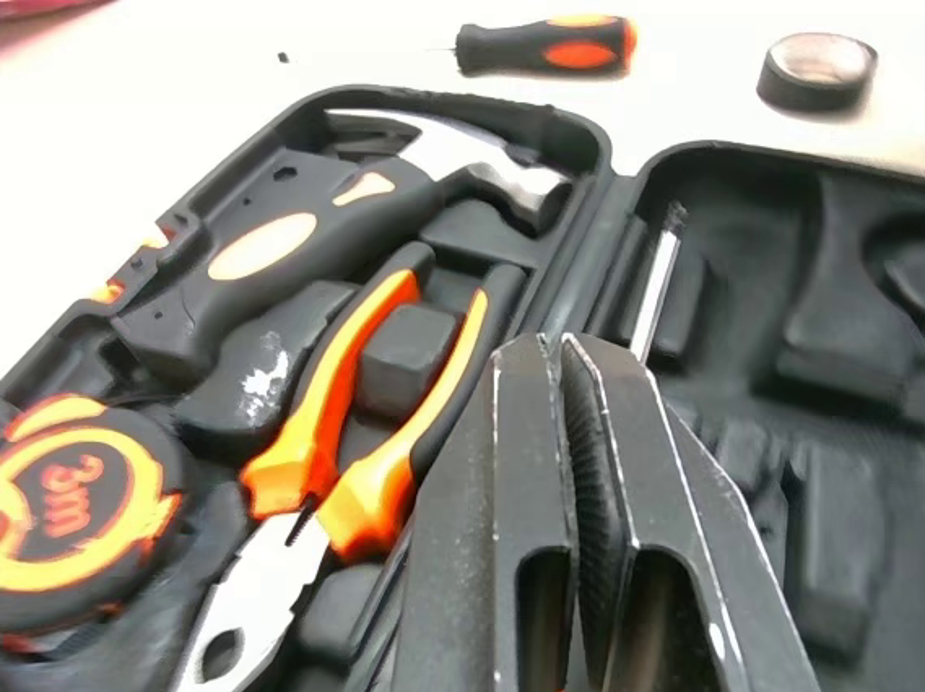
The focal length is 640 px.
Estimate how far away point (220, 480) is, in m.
0.179
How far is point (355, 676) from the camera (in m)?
0.142
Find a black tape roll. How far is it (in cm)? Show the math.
Pixel: (816, 69)
Edge pixels: (761, 68), (870, 78)
Apparent span = √((870 - 761)² + (78 - 68)²) = 109 px
True span ≈ 4.9 cm
Distance from the camera = focal length × true span / apparent span = 640 × 4.9 / 109 = 28.8 cm
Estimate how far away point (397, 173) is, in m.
0.239
